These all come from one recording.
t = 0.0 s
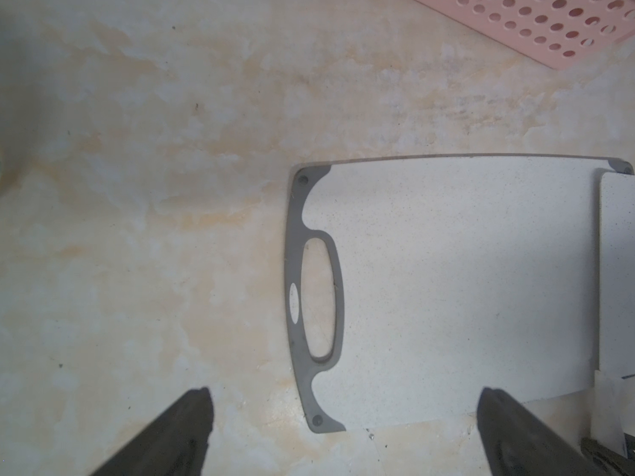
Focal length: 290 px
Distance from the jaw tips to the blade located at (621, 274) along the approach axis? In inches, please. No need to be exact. 6
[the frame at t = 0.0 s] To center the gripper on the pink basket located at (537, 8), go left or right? right
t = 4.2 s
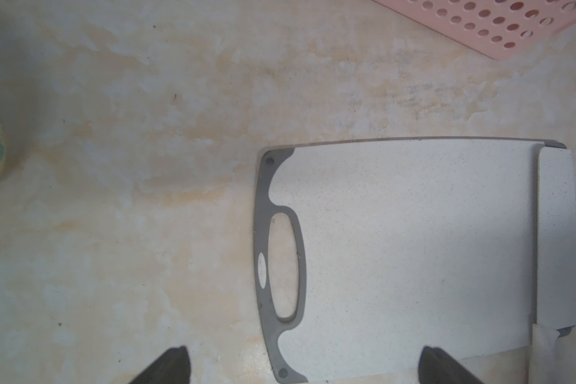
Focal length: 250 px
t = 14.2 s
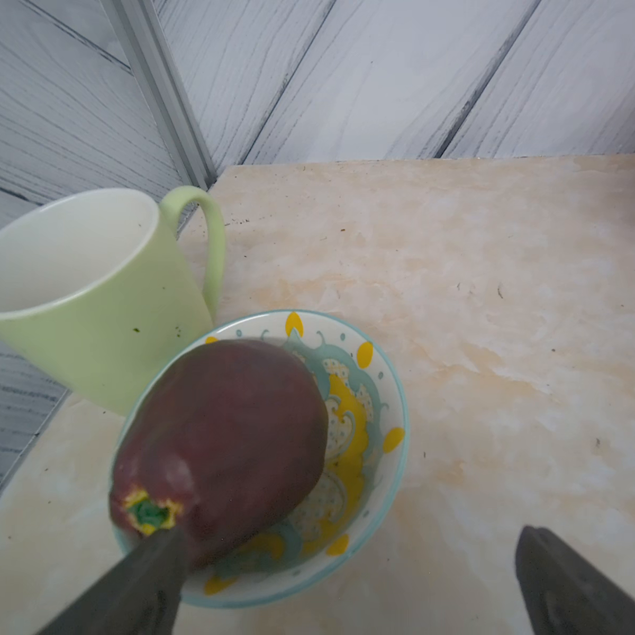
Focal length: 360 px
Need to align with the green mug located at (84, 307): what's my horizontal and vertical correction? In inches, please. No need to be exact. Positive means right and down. (-3, -1)
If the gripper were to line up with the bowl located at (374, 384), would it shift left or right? right
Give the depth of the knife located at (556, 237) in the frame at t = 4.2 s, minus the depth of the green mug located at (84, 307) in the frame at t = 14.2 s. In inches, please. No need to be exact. 6
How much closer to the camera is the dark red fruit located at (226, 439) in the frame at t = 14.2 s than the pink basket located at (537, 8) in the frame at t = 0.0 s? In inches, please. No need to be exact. 4
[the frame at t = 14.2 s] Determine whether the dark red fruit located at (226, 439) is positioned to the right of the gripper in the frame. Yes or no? No.
